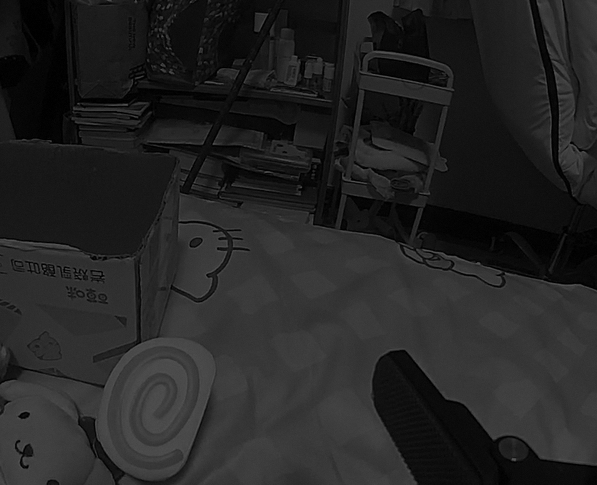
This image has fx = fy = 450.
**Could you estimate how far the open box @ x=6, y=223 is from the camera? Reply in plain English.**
I'd say 34.8 centimeters.

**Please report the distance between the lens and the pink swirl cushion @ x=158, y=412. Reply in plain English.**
Its depth is about 20.7 centimeters.

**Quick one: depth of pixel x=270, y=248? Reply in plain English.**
I'd estimate 45.4 centimeters.

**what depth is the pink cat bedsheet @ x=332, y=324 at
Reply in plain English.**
36.4 centimeters.

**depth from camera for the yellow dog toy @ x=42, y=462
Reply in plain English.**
Its depth is about 18.4 centimeters.

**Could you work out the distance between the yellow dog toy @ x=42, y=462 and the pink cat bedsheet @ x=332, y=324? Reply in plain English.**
Around 24.3 centimeters, point to point.

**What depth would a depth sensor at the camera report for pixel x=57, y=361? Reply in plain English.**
The camera is 25.5 centimeters from pixel x=57, y=361.

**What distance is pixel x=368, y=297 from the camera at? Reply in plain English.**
Somewhere near 40.8 centimeters.

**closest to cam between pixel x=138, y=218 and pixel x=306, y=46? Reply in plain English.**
I'd say pixel x=138, y=218.

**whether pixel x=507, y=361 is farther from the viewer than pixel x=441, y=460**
yes

